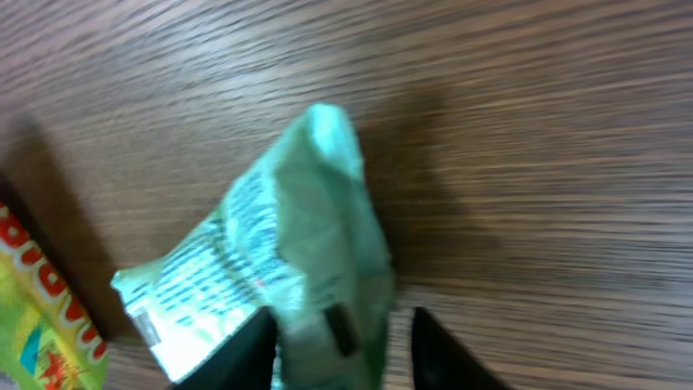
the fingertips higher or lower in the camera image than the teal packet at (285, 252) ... lower
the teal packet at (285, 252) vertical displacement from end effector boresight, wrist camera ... 30 mm up
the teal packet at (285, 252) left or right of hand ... left
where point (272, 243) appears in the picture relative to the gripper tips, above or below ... above
